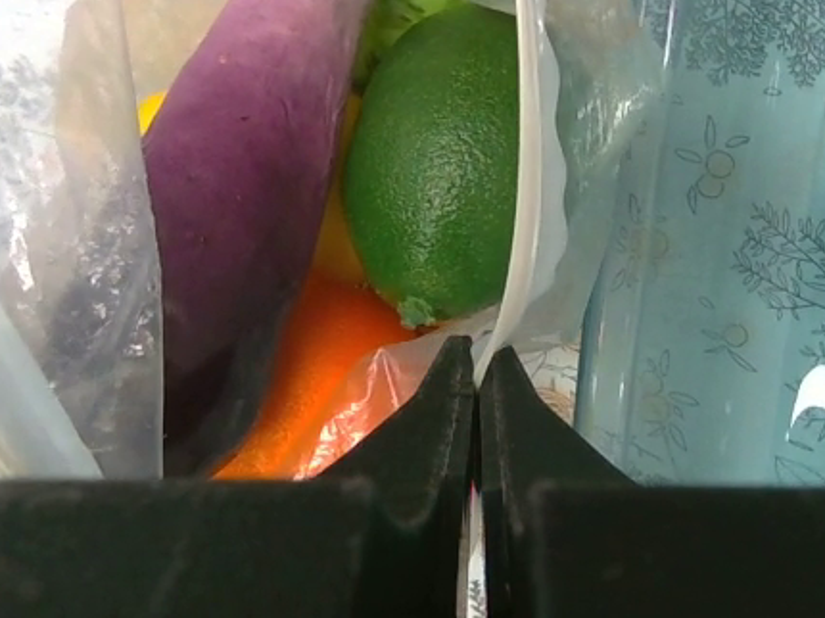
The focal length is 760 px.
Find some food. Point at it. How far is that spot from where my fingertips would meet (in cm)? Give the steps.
Where the fingertips would meet: pixel (479, 355), depth ~ 14.9 cm
Food: pixel (432, 164), depth ~ 16.7 cm
Forward = object depth - fingertip depth = 16.7 - 14.9 = 1.8 cm
Right of the fingertips ~ -1.0 cm
Down from the fingertips ~ -4.0 cm
Total distance = sqrt(forward**2 + right**2 + down**2) = sqrt(1.8**2 + (-1.0)**2 + (-4.0)**2) = 4.5 cm
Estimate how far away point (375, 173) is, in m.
0.171
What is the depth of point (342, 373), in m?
0.176
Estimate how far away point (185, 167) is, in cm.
15.2
